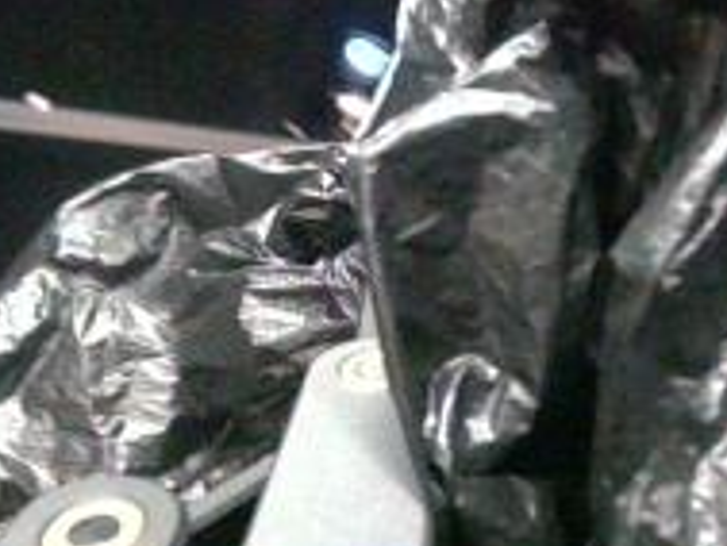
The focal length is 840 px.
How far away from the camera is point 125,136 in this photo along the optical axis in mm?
1319

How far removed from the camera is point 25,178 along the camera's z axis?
1245mm

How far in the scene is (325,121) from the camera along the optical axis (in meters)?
1.62

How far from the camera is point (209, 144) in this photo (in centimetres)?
142.8
